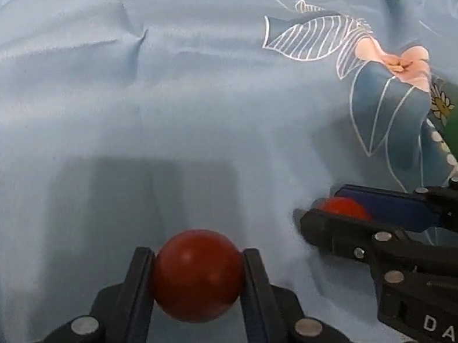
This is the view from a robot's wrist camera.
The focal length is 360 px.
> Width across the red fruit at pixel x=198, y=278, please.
2.8 cm
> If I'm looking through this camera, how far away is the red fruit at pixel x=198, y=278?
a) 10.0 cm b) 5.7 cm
a
